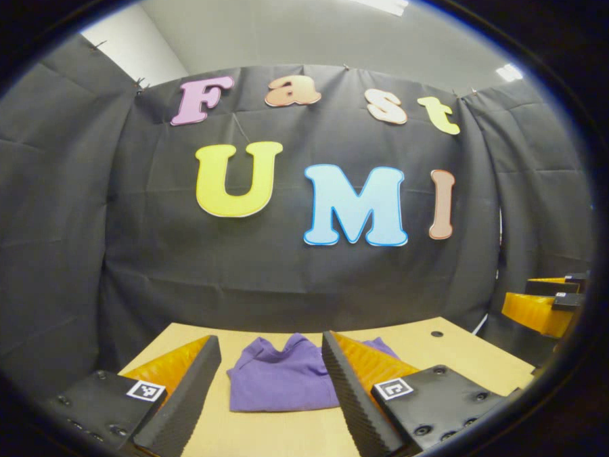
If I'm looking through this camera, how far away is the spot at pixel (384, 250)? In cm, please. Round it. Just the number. 78
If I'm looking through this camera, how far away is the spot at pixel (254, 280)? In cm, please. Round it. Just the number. 76
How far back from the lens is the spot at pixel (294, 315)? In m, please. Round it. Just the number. 0.76
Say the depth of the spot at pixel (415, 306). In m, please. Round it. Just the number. 0.80
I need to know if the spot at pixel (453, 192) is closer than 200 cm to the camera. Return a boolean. true
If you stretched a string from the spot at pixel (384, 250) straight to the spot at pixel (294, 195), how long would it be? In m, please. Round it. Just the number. 0.42
